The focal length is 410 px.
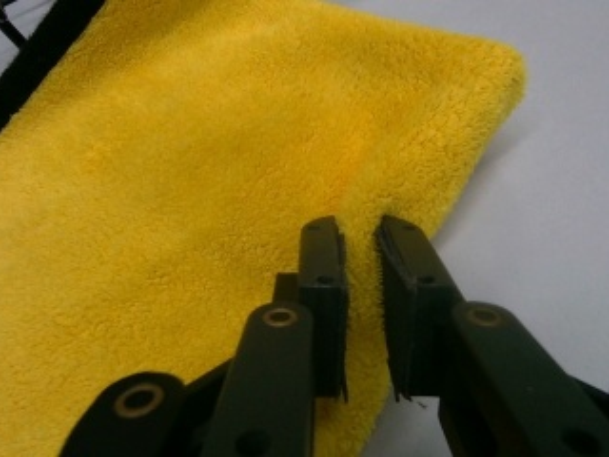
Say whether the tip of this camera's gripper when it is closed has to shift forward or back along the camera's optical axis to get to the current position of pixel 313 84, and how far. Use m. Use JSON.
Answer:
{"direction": "forward", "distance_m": 0.026}

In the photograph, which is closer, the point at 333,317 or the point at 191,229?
the point at 333,317

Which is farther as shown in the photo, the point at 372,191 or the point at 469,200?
the point at 469,200

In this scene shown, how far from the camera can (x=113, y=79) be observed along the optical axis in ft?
0.523

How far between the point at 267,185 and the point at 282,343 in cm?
7.0

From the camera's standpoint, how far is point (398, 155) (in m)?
0.100

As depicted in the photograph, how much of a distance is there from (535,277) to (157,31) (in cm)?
16.1

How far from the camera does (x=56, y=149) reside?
0.470 feet

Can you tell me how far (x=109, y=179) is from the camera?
135mm

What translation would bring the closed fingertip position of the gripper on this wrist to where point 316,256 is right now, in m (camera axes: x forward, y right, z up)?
(-0.028, -0.010, 0.002)

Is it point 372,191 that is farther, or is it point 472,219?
point 472,219

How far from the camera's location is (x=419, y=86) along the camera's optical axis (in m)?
0.117

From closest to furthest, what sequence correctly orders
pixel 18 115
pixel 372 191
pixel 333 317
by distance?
pixel 333 317
pixel 372 191
pixel 18 115

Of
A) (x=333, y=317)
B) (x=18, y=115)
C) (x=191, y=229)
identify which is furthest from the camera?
(x=18, y=115)

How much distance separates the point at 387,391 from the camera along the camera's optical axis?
8.8 cm

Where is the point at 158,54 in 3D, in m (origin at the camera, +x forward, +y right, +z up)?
(0.163, -0.057, 0.068)

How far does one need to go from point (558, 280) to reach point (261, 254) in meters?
0.083

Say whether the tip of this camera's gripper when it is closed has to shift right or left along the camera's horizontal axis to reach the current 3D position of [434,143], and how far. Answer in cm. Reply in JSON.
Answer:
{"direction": "right", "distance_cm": 1.8}

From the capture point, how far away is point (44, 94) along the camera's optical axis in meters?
0.152

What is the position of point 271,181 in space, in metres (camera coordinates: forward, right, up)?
(0.126, -0.010, 0.014)

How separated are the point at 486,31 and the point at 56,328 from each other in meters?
0.173

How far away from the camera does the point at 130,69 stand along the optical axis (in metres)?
0.161

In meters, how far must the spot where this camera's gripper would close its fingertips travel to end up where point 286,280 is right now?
0.032

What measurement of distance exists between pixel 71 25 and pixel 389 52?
0.414ft

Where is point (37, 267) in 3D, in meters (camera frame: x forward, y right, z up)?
(0.118, -0.075, -0.011)

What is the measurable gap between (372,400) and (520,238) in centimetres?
6.8

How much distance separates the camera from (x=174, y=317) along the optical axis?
105mm
